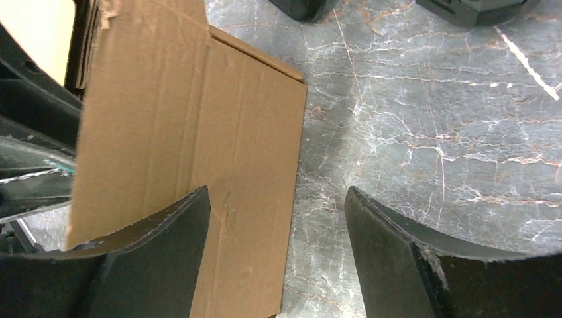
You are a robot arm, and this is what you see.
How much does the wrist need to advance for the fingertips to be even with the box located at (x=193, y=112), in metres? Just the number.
0.023

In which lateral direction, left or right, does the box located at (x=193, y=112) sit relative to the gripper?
left

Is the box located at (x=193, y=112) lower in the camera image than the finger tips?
no

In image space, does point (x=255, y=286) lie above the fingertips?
no

